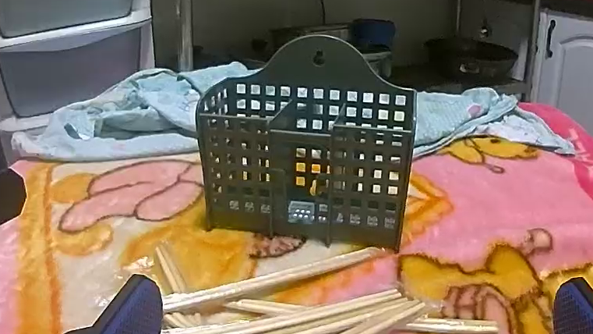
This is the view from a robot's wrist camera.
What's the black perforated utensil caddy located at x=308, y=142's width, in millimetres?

Somewhere near 174 millimetres.

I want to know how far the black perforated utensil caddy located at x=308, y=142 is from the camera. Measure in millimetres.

About 367 millimetres.

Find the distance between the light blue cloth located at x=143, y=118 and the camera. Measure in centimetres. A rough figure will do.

Around 59 centimetres.

